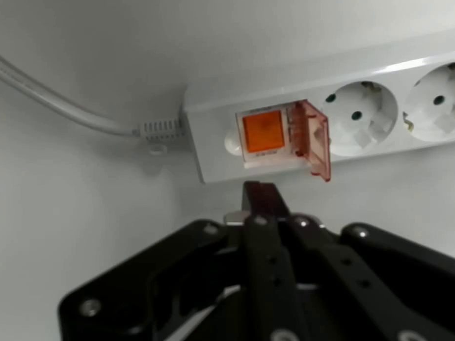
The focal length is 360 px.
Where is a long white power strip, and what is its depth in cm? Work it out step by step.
Pixel: (409, 94)
Opposite edges: (343, 53), (363, 157)
Apparent size = √((363 − 343)² + (157 − 53)²) = 106 px
Real size ≈ 6.1 cm
Distance from the camera = focal length × real size / apparent size = 360 × 6.1 / 106 = 20.7 cm
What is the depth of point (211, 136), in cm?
20.1
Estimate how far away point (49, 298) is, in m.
0.326
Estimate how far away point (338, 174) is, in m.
0.253
